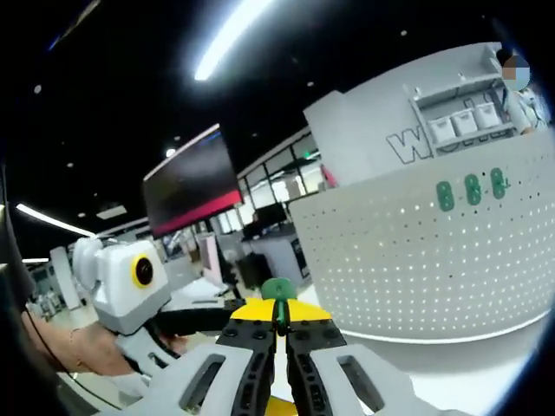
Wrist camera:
Estimate the camera's range to the spot at pixel x=275, y=268. Use m. Digits only. Answer: 2.70
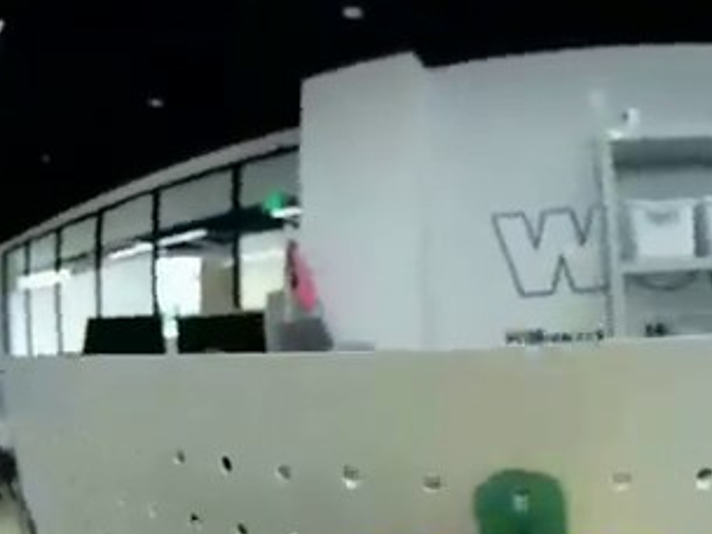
Estimate the camera's range to the spot at pixel x=223, y=359. Use m. Digits only. Answer: 0.17
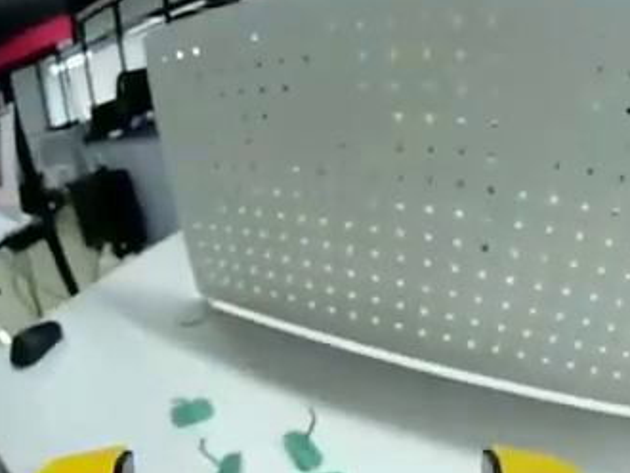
Estimate the camera's range to the spot at pixel x=520, y=69. Use m. Digits only. Answer: 0.24
